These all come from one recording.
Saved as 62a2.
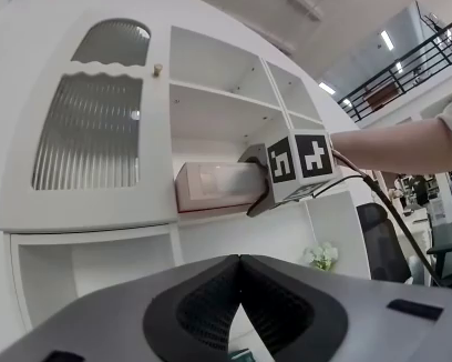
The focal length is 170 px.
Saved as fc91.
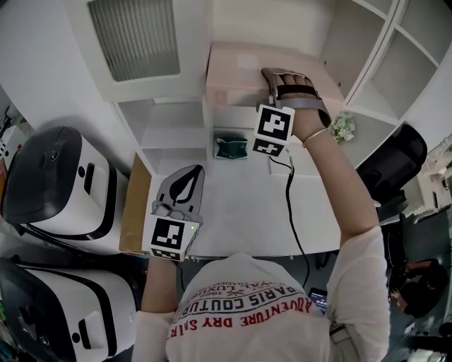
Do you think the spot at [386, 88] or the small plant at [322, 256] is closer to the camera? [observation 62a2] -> small plant at [322, 256]
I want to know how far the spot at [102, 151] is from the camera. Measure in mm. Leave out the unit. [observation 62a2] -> 238
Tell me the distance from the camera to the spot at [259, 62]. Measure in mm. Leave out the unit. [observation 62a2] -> 582
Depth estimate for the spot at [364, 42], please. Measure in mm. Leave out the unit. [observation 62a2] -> 3072
